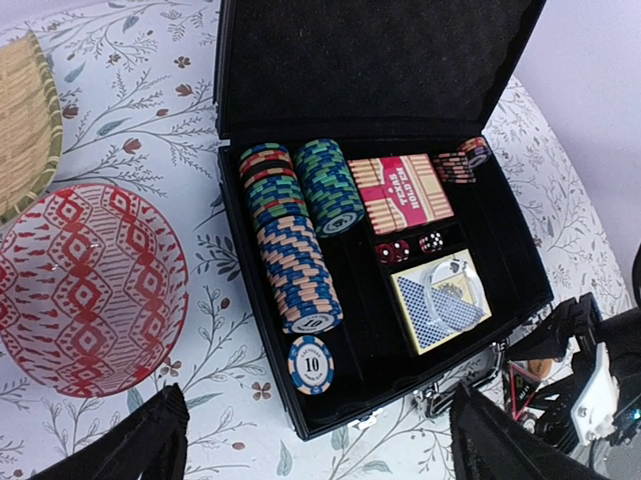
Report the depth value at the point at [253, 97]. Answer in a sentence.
It's roughly 22.2 centimetres from the lens.
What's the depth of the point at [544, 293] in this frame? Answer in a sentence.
The depth is 29.9 centimetres.
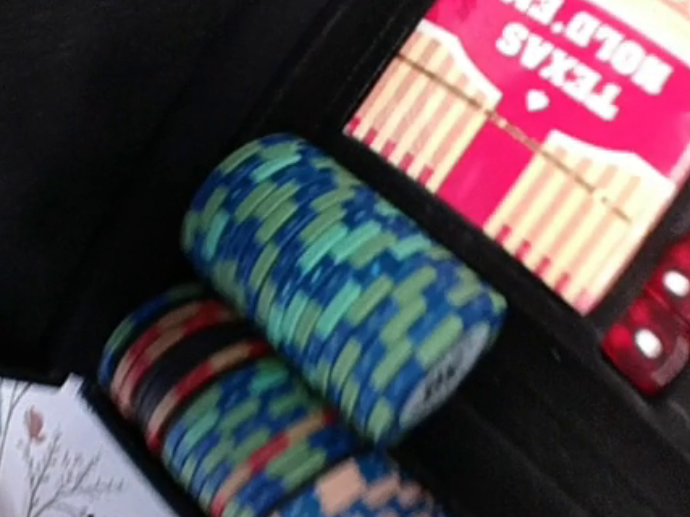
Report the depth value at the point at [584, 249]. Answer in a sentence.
It's roughly 10.2 centimetres from the lens.
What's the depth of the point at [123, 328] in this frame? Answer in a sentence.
The depth is 12.0 centimetres.
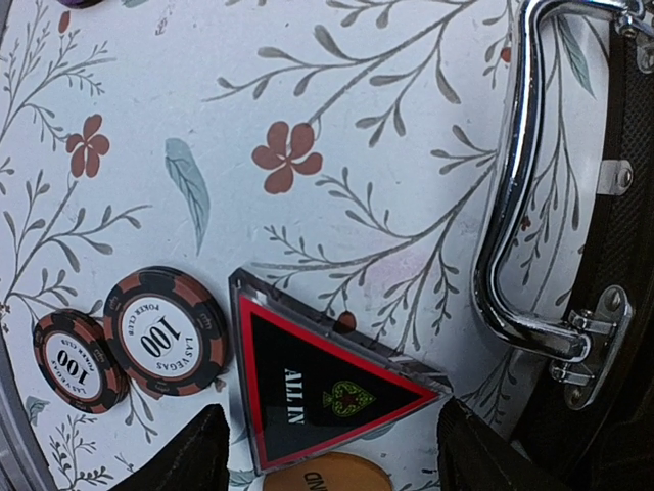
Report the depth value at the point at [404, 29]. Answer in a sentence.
It's roughly 8.0 centimetres from the lens.
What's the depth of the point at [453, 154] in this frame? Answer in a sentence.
The depth is 8.6 centimetres.
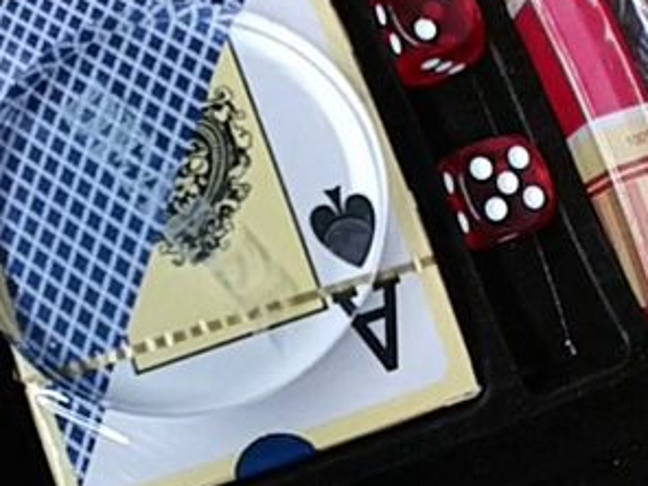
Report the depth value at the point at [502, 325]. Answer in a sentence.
It's roughly 11.8 centimetres from the lens.
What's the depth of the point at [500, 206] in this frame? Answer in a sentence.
The depth is 11.5 centimetres.
